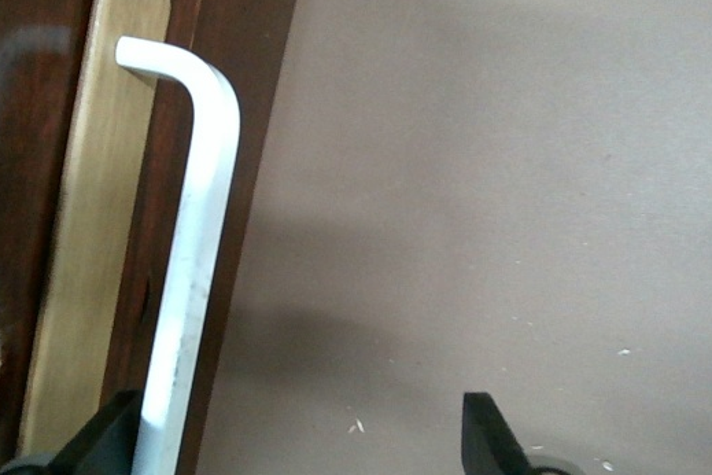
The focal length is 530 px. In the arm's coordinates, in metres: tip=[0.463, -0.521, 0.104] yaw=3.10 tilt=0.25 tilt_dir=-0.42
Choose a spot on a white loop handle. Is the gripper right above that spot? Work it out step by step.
White loop handle: at (179, 294)
Spot straight below the gripper: (370, 338)
Offset right in the image ≈ -0.017 m
Offset up in the image ≈ 0.044 m
Image right, in the arm's axes = (cos(yaw), sin(yaw)) = (cos(3.10), sin(3.10)) = (-0.999, 0.042)
Image up, in the arm's axes = (-sin(yaw), cos(yaw)) = (-0.042, -0.999)
Move = offset right × image right + offset up × image up = -0.017 × (-0.999, 0.042) + 0.044 × (-0.042, -0.999) = (0.015, -0.045) m
Goal = tip + move = (0.463, -0.521) + (0.015, -0.045) = (0.478, -0.566) m
Length of the move = √(0.015² + (-0.045)²) = 0.047 m
Lined up (within 0.02 m)? 0.047 ≥ 0.02, so no
